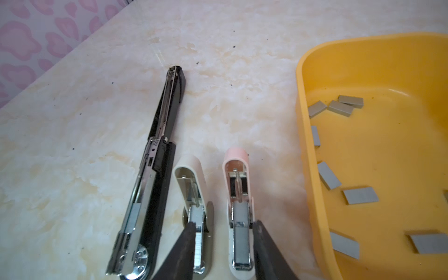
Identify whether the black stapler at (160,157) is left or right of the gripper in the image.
left

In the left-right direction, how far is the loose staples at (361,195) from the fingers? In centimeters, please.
14 right

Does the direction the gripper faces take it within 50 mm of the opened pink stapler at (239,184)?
yes

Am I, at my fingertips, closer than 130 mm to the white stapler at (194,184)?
yes

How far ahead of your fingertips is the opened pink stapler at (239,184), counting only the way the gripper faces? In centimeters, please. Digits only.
5

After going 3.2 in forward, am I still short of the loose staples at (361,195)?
no

